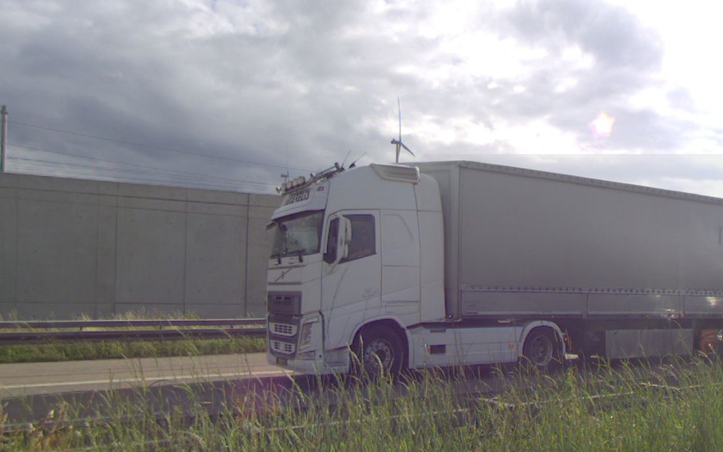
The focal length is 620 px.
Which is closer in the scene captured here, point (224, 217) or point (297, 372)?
point (297, 372)

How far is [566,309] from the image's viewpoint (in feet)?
42.8

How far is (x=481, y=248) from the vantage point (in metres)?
12.0

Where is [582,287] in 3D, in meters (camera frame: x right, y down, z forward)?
(4.79, 1.27, 13.15)

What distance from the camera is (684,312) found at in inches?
604

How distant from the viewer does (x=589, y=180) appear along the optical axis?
13.4 m

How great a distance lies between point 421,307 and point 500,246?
7.07 feet

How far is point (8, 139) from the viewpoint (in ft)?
131

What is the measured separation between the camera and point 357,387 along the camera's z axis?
33.3 ft

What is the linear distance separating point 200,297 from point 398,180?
47.6 feet

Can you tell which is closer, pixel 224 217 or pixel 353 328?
pixel 353 328

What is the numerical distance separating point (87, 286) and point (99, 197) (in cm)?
301

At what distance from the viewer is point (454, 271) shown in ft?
38.3

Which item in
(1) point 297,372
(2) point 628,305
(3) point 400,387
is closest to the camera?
(3) point 400,387

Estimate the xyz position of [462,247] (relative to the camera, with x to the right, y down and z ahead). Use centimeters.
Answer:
(194, 39, 1182)

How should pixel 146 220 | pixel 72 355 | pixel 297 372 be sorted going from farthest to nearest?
pixel 146 220 > pixel 72 355 > pixel 297 372

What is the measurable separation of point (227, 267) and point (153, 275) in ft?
8.84

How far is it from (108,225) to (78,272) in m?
1.88

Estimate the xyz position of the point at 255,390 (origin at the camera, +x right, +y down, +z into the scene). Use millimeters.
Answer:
(-1656, 2469, 9714)

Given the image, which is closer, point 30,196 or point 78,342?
point 78,342

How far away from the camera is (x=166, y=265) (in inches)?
928

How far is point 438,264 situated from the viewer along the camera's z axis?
11511 millimetres

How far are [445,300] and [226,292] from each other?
578 inches
